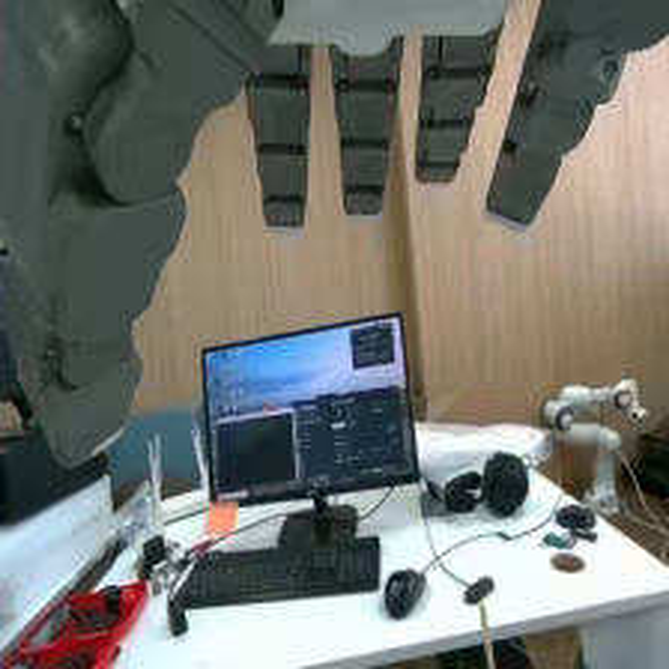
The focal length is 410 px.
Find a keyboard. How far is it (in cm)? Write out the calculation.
Location: (216, 580)
Opposite edges: (185, 582), (378, 564)
Apparent span = sqrt((378 - 185)^2 + (582 - 564)^2) = 194 px
True span: about 43.0 cm
Distance from the camera = focal length * true span / apparent span = 410 * 43.0 / 194 = 90.9 cm
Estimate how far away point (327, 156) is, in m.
2.772
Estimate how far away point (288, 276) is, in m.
2.781
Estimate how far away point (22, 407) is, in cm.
116.9
